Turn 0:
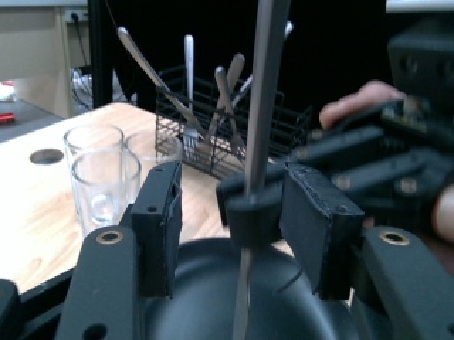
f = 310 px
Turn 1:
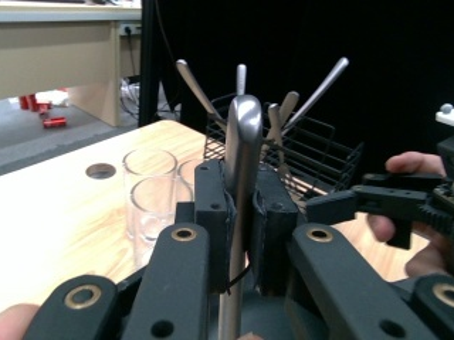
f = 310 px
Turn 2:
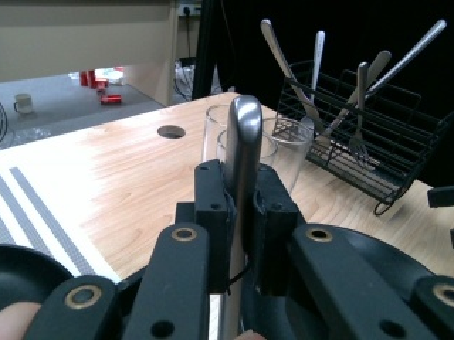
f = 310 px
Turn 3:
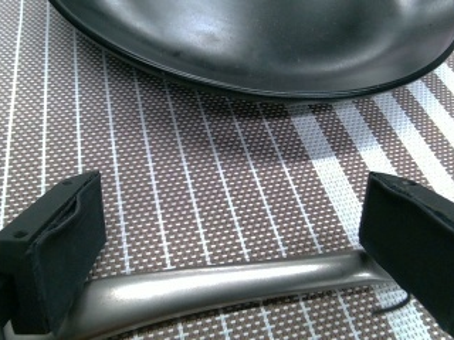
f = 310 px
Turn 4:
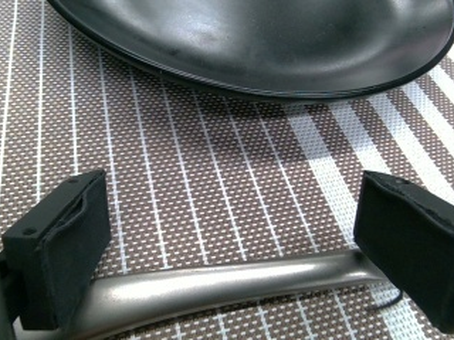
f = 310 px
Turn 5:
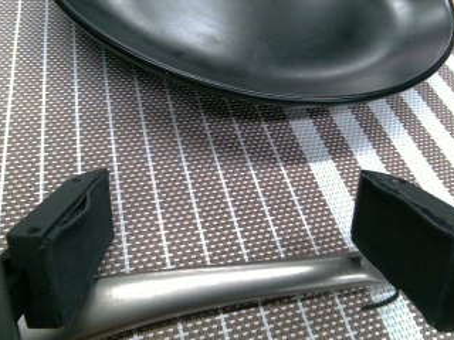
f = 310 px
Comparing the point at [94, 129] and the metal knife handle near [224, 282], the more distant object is the point at [94, 129].
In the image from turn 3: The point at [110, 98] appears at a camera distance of 13 cm.
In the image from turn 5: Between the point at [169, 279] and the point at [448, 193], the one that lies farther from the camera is the point at [448, 193].
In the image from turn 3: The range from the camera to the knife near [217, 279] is 9 cm.
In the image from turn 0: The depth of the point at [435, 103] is 15 cm.
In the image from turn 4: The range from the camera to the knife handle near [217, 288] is 9 cm.
